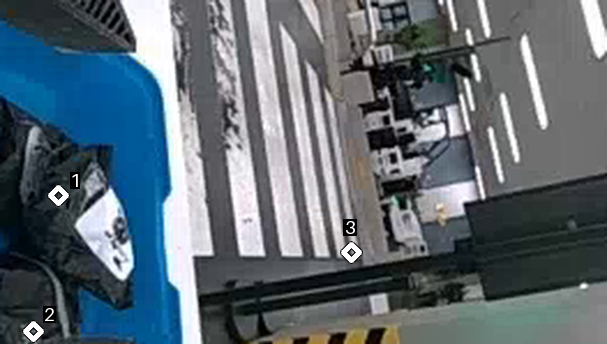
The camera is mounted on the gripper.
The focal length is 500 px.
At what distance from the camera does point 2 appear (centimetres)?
33 cm.
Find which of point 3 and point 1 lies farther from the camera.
Point 3.
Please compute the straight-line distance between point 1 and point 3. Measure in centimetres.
594 cm.
